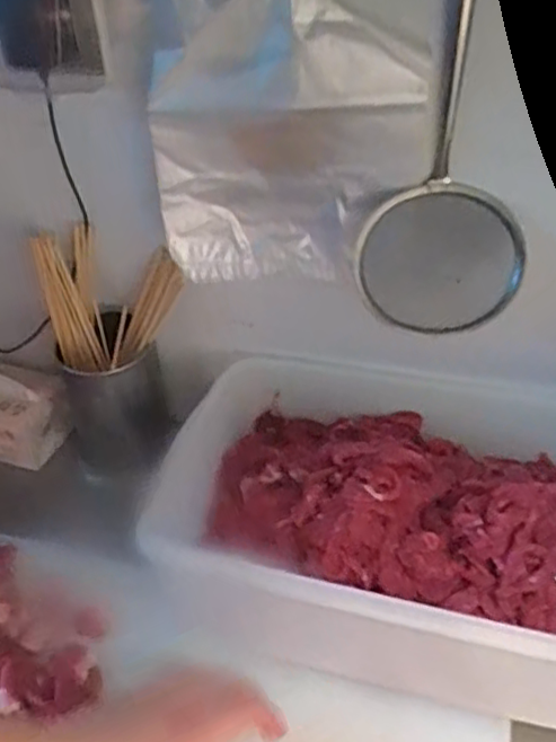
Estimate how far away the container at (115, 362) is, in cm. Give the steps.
Edges: (81, 223), (138, 466)
Actual span ≈ 26.0 cm
Span in the image = √((138 - 81)² + (466 - 223)²) = 250 px
Focal length ≈ 740 px
Distance from the camera = focal length · actual span / span in the image = 740 · 26.0 / 250 = 77.0 cm
